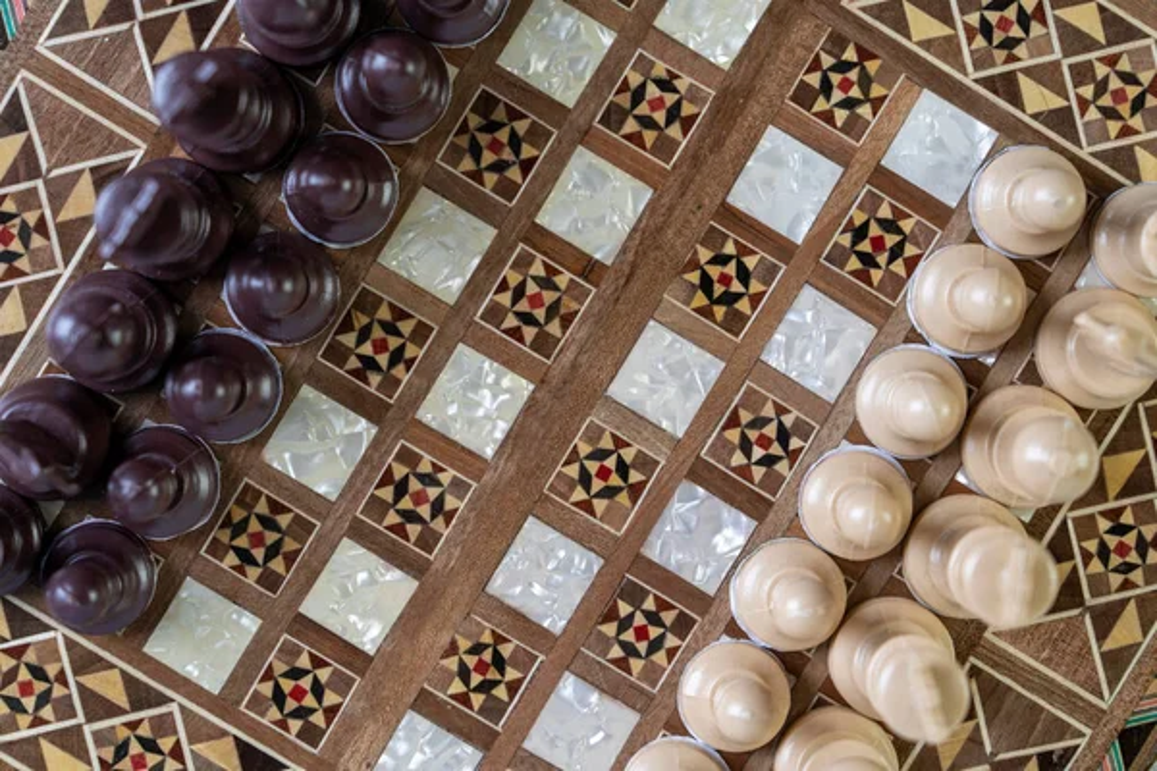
Measured across, the cream colored chess piece at pixel column 978, row 563 comes to 3 centimetres.
